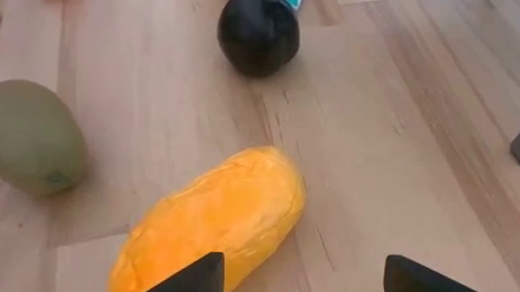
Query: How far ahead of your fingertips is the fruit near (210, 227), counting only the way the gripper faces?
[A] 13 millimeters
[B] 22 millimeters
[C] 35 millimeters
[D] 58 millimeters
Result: [D]
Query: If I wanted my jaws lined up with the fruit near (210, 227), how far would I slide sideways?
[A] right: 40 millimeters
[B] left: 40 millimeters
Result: [B]
